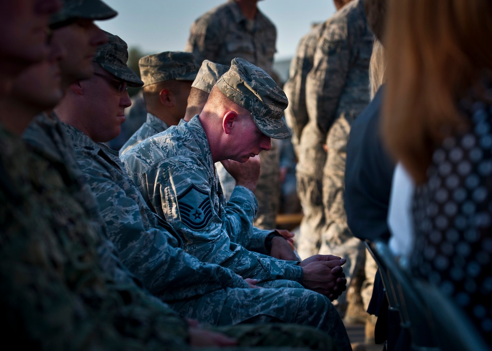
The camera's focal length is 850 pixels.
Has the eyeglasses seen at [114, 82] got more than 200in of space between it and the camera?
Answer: No.
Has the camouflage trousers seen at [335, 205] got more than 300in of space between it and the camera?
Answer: No.
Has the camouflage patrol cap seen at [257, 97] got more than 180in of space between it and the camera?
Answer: No.
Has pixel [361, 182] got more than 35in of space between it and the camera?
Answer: Yes.
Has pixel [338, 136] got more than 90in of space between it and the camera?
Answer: Yes.
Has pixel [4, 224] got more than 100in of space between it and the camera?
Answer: No.
